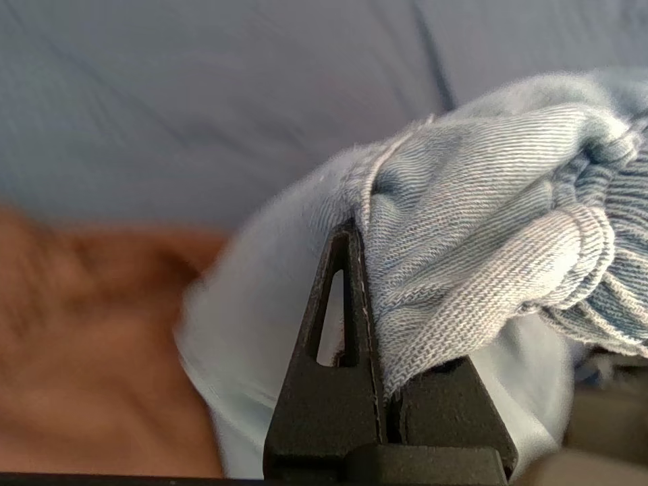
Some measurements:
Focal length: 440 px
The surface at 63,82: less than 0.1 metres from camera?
no
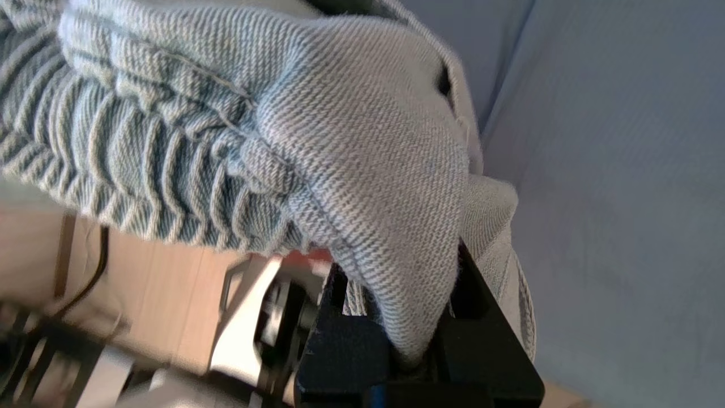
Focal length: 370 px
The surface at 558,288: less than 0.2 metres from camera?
no
